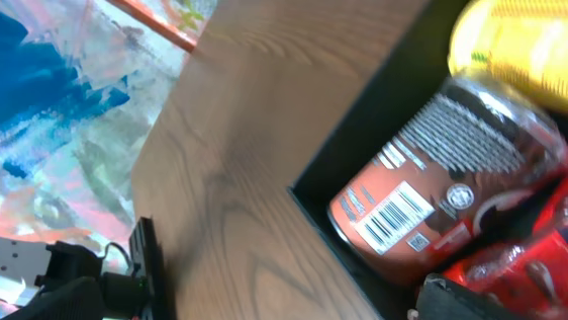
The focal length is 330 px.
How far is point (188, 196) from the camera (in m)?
0.558
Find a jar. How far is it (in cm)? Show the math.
Pixel: (422, 193)
Opposite edges: (407, 124), (482, 228)
Size in the image = √((482 − 407)² + (228 − 124)²) = 128 px
Physical size ≈ 6.3 cm
Depth = focal length × physical size ÷ size in the image = 330 × 6.3 ÷ 128 = 16.2 cm
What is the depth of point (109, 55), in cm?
85.2
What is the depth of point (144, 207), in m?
0.741
